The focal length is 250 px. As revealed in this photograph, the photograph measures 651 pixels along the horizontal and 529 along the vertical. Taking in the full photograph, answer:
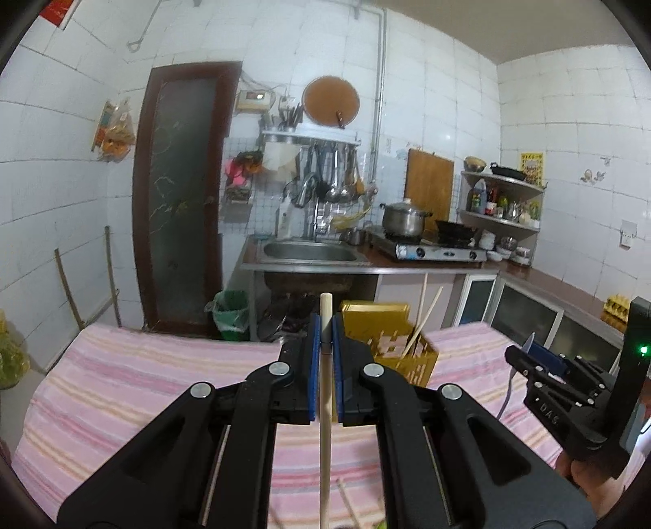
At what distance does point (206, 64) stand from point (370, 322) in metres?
1.758

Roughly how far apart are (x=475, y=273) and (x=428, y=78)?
1.495 meters

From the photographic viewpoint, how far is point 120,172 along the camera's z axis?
1.173m

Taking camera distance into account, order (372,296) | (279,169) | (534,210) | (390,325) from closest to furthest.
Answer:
(390,325) < (372,296) < (279,169) < (534,210)

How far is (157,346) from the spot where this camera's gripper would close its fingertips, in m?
0.445

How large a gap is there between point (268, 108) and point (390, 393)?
1577 mm

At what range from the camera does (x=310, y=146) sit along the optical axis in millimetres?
1382

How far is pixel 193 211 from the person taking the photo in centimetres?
139.9

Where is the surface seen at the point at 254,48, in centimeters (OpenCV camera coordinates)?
(-46.0, -136.9, 115.0)

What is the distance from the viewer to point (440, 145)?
1632 mm

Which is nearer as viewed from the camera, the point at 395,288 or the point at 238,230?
the point at 395,288

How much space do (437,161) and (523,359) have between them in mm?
1815

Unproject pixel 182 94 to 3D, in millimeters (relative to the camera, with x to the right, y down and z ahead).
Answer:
(-910, -1054, 1153)

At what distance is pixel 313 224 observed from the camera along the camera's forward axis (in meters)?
1.498

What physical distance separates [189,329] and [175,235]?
0.683m

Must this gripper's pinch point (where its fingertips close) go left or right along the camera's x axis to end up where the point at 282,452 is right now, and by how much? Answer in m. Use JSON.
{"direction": "left", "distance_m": 0.055}

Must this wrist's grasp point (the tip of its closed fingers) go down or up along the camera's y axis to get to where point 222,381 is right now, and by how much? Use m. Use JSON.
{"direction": "down", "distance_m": 0.168}

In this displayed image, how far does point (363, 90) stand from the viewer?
1.398 metres

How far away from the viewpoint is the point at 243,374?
1.256 ft

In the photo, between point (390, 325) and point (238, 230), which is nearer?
point (390, 325)

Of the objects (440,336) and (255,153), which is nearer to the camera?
(440,336)

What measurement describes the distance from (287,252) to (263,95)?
0.972 metres

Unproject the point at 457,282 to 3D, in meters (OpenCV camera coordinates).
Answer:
(0.777, 0.134, 1.331)

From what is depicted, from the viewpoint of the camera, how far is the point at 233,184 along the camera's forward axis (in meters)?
1.354

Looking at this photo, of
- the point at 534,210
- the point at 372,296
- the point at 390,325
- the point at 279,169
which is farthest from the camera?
the point at 534,210

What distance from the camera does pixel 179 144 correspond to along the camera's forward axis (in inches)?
49.41

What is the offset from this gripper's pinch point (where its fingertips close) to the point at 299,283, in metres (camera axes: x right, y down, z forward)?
(-0.117, 0.075, 0.988)
